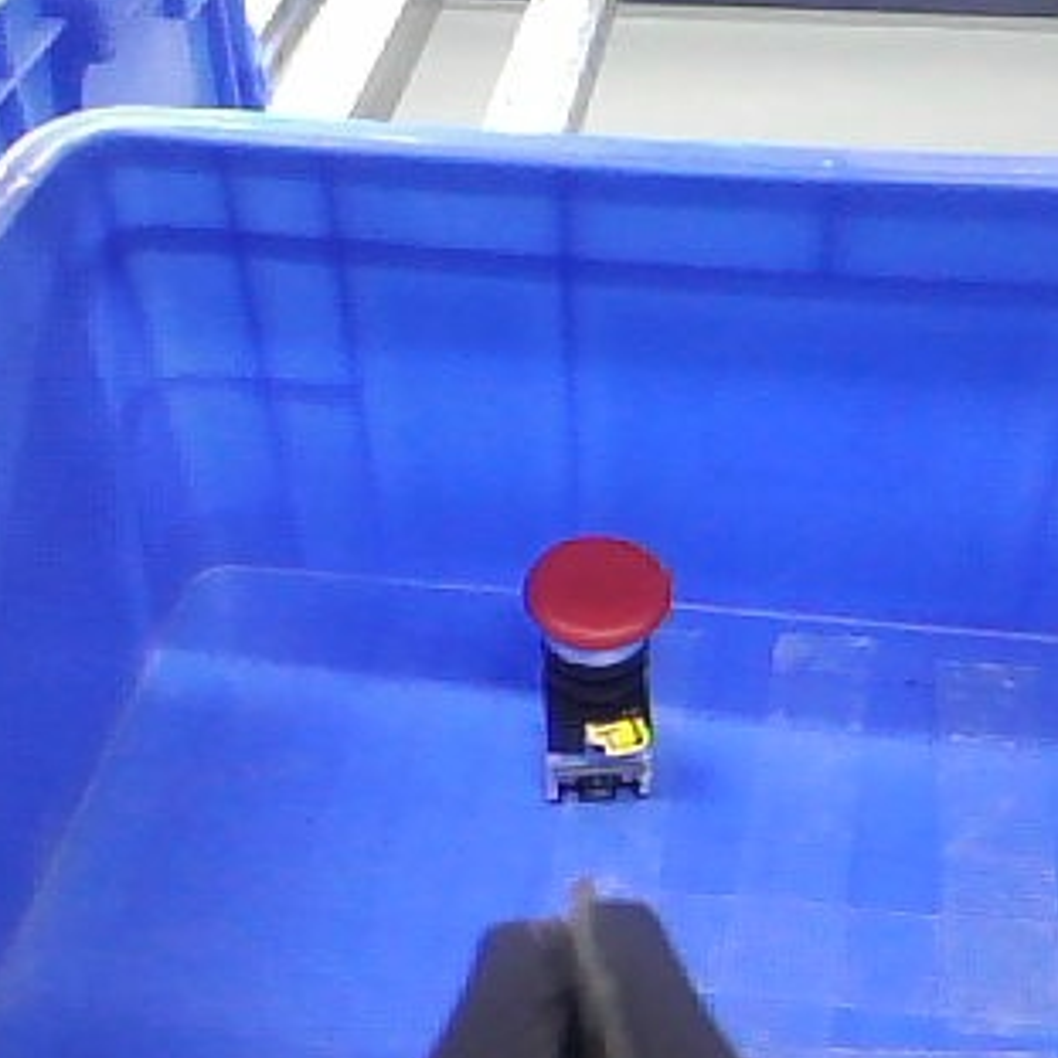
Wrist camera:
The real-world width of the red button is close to 4 cm.
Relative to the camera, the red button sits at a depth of 44 cm.
